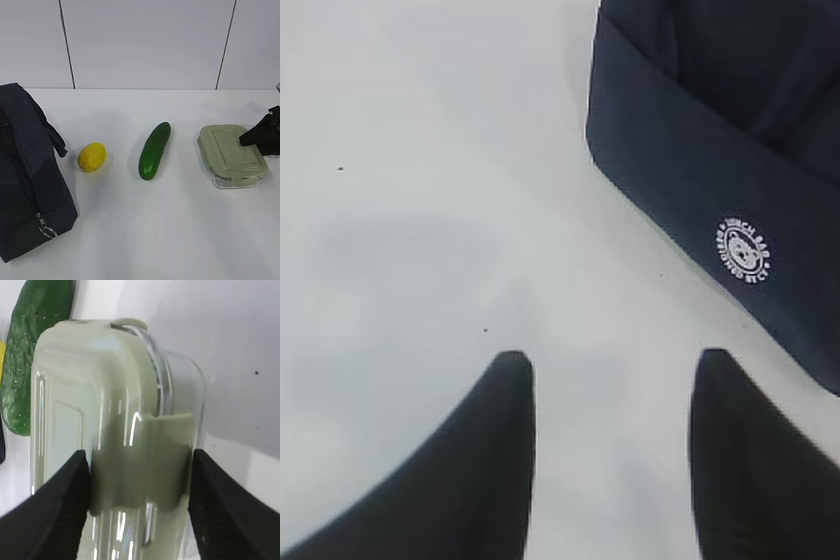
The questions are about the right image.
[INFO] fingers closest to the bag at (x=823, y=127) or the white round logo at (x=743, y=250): The bag
